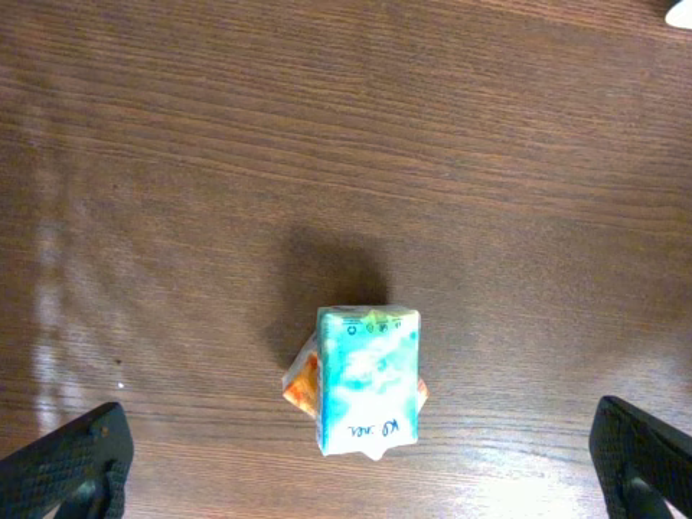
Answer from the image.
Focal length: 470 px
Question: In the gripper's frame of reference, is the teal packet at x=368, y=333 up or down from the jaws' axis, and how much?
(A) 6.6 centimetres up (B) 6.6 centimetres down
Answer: B

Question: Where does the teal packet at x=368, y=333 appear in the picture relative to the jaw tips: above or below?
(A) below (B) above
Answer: B

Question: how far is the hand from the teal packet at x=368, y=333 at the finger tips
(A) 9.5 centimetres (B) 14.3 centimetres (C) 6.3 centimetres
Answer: B

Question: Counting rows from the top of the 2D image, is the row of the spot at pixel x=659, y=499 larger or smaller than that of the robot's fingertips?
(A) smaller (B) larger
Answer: B

